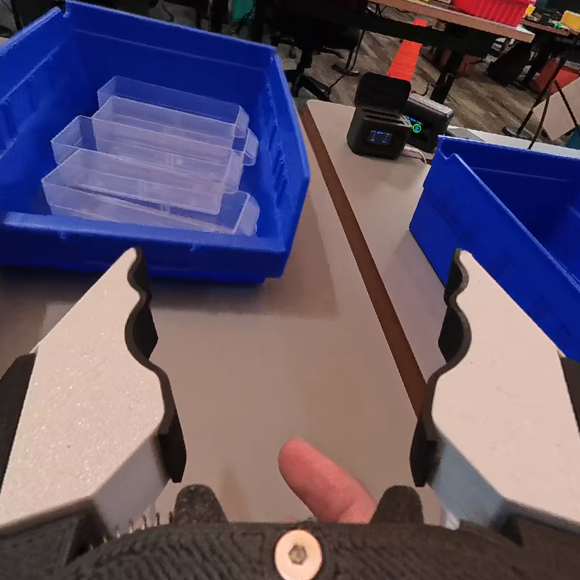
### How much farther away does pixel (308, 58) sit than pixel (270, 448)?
201.3 cm

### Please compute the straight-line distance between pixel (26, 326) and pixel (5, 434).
21.0 cm

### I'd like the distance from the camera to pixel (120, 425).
7.1 cm

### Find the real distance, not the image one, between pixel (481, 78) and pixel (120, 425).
533.8 cm

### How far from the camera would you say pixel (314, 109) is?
62.2 cm

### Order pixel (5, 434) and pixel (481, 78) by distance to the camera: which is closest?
pixel (5, 434)

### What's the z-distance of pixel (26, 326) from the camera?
24.8 cm

